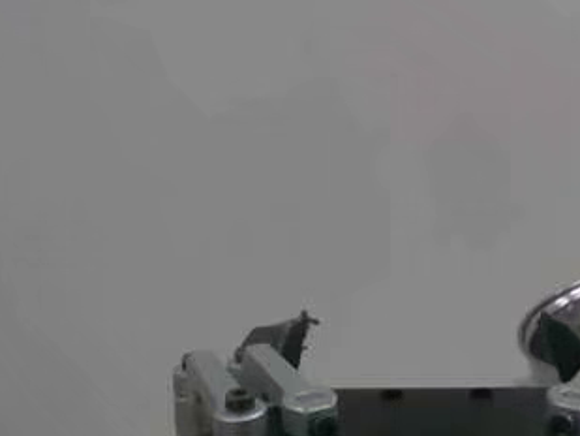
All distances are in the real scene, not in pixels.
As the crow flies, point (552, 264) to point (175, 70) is 47.5 cm.
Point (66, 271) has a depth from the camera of 71.5 cm.
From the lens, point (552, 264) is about 68.5 cm away.
